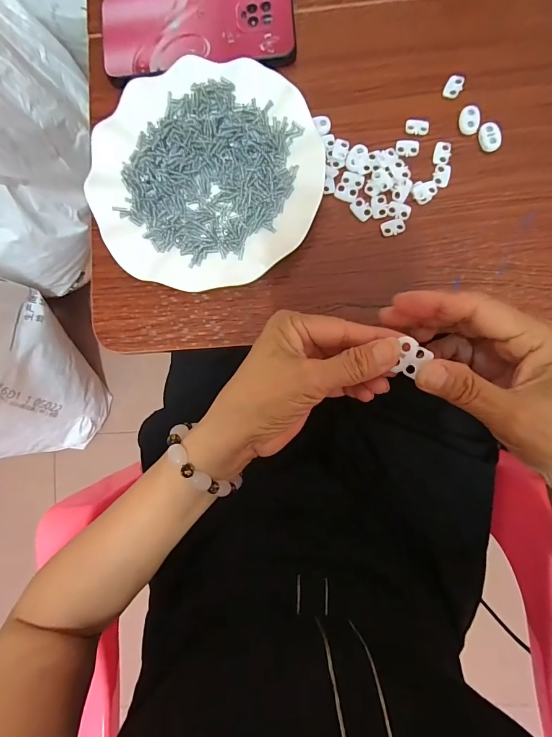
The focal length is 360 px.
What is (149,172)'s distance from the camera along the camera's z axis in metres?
0.30

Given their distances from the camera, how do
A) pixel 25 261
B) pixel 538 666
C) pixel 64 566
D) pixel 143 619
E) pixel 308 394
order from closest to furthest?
pixel 308 394 < pixel 64 566 < pixel 538 666 < pixel 143 619 < pixel 25 261

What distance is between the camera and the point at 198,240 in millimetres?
297

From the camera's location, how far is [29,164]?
1.691ft

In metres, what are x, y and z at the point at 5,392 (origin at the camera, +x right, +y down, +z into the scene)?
(-0.463, 0.042, 0.618)

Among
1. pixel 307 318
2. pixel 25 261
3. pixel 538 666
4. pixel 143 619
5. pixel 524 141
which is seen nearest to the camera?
pixel 307 318

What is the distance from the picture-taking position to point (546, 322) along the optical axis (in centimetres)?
19.6

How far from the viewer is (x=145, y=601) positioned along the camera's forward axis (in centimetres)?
40.6

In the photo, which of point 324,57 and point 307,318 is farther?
point 324,57

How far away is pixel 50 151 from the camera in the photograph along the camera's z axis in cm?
53.3

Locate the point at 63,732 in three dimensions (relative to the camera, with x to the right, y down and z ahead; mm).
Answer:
(-128, 220, 218)

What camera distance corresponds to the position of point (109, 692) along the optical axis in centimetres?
34.9

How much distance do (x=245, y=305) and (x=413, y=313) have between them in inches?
5.44

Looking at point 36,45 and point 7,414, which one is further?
point 7,414

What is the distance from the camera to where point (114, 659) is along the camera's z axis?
1.188 feet

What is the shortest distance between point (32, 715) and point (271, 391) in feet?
0.77

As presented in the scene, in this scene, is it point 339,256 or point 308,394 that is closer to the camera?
point 308,394

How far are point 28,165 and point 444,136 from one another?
54.5 centimetres

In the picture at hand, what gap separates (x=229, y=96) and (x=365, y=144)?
4.65 inches

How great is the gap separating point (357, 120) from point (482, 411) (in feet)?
0.85

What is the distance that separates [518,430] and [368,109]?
0.916 ft

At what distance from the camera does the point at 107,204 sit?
292mm

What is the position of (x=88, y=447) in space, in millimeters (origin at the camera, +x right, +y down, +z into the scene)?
(-423, 178, 817)
